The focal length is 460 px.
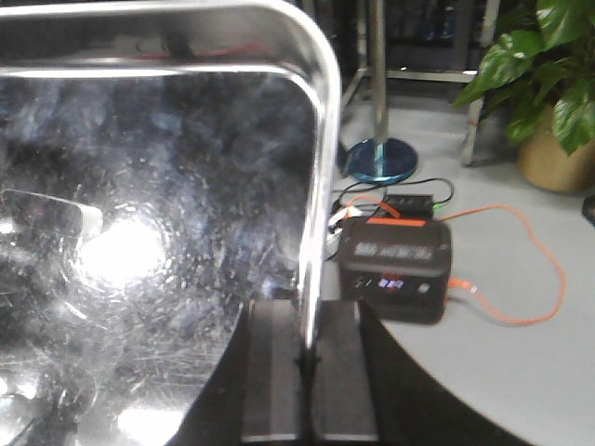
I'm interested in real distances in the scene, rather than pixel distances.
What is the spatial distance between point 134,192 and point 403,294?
1179 millimetres

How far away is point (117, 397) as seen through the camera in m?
0.168

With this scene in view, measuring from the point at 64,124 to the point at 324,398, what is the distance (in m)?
0.168

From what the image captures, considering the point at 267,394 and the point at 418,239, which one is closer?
the point at 267,394

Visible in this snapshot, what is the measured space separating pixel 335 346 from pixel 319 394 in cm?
1.4

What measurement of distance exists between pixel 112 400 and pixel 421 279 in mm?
1125

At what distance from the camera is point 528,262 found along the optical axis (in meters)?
1.356

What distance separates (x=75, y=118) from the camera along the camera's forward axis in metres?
0.194

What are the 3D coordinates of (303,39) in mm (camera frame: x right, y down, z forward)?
(2, -58, 157)

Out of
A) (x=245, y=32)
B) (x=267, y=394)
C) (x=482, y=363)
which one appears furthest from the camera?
(x=482, y=363)

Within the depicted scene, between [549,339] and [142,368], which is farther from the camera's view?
[549,339]

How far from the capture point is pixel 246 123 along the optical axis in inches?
6.62

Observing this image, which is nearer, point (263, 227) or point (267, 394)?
point (267, 394)

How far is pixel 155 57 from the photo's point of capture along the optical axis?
0.570ft

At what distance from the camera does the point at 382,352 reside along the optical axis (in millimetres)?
95

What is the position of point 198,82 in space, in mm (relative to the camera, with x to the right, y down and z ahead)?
(-38, -48, 173)

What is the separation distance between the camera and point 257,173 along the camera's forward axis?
170mm

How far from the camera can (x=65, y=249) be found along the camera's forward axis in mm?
183

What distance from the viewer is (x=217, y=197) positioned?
17.1 centimetres

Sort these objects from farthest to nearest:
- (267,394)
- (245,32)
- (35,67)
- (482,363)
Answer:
1. (482,363)
2. (35,67)
3. (245,32)
4. (267,394)

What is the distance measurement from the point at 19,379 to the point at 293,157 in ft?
0.464

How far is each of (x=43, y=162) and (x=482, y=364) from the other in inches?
47.83

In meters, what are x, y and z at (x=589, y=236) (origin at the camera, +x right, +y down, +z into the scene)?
(0.784, 0.077, 1.244)
